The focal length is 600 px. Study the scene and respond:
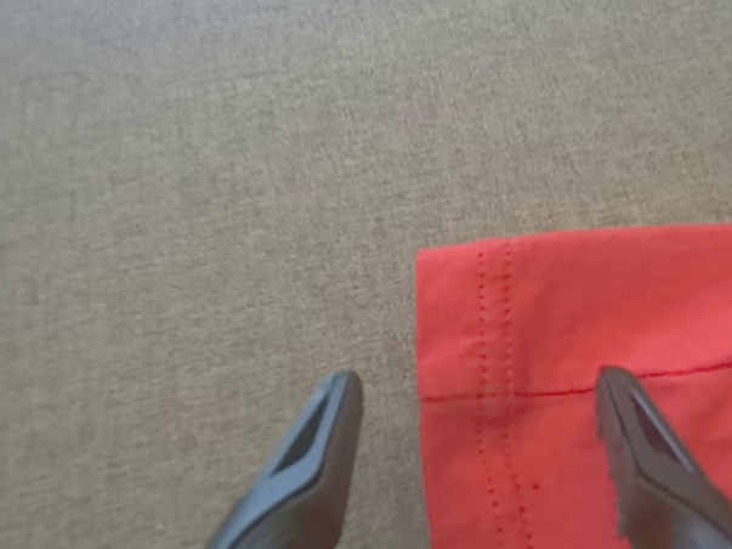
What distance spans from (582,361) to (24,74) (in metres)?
0.160

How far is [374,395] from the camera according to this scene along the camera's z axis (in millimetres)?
115

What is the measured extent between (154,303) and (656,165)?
113mm

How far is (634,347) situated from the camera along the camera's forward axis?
102 millimetres

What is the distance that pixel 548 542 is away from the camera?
90mm

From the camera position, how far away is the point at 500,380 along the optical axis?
3.99 inches

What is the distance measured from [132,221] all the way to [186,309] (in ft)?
0.088

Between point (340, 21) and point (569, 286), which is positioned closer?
point (569, 286)

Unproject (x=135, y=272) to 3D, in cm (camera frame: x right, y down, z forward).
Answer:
(-4.8, 0.0, 13.6)

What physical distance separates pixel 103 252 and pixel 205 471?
0.055 metres

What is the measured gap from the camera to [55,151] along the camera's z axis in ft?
0.513

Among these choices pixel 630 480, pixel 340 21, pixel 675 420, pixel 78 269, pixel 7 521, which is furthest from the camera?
pixel 340 21

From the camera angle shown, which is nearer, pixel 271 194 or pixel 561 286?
pixel 561 286

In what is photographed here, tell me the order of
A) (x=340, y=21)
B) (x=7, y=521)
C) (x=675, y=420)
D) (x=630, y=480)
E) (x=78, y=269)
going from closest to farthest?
1. (x=630, y=480)
2. (x=675, y=420)
3. (x=7, y=521)
4. (x=78, y=269)
5. (x=340, y=21)

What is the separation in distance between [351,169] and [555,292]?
0.190ft

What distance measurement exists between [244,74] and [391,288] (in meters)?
0.073

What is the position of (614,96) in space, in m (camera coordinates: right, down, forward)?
(0.060, -0.044, 0.137)

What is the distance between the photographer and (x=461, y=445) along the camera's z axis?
100 millimetres

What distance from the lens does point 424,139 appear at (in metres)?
0.140

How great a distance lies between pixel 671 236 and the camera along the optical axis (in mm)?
105

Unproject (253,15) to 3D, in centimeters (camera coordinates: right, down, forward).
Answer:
(-3.0, -7.0, 16.9)

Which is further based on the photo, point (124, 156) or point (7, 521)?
point (124, 156)

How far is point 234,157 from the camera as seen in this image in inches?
5.76
